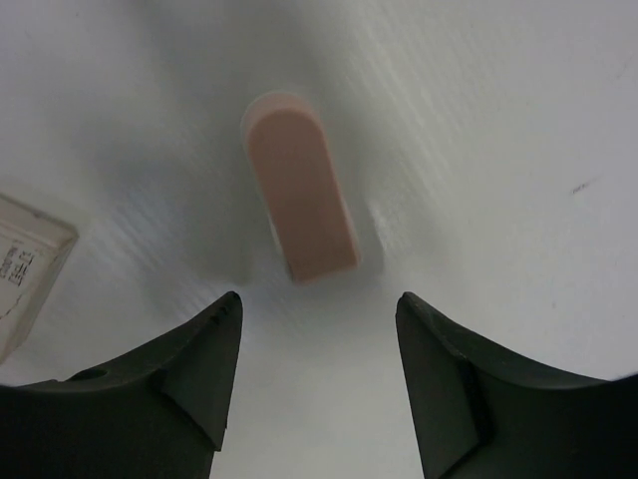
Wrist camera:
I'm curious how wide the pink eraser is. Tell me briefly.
roughly 0.021 metres

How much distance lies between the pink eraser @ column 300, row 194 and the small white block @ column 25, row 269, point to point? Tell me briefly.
Straight line: 0.096 metres.

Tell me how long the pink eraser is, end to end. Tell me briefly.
It measures roughly 0.063 metres.

